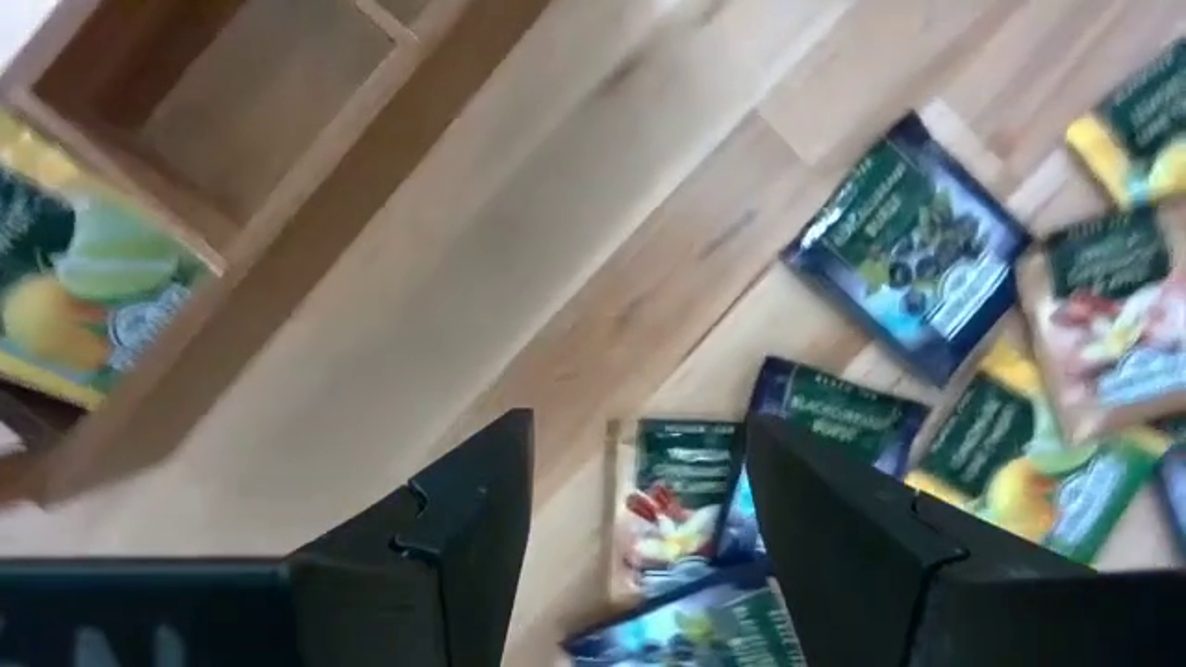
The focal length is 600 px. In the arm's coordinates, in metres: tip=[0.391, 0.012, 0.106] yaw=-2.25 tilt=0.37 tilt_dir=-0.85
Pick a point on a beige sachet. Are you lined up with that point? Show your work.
Beige sachet: at (671, 491)
Going straight down, the gripper lands at: (608, 399)
Offset right in the picture ~ 0.022 m
Offset up in the picture ~ -0.034 m
Picture right, in the arm's axes = (cos(yaw), sin(yaw)) = (cos(-2.25), sin(-2.25)) = (-0.628, -0.778)
Picture up, in the arm's axes = (-sin(yaw), cos(yaw)) = (0.778, -0.628)
Move = offset right * picture right + offset up * picture up = 0.022 * (-0.628, -0.778) + (-0.034) * (0.778, -0.628) = (-0.040, 0.004) m
Goal = tip + move = (0.391, 0.012) + (-0.040, 0.004) = (0.351, 0.016) m
Distance to move = sqrt((-0.040)**2 + 0.004**2) = 0.040 m
Lined up (within 0.02 m)? 0.040 >= 0.02, so no
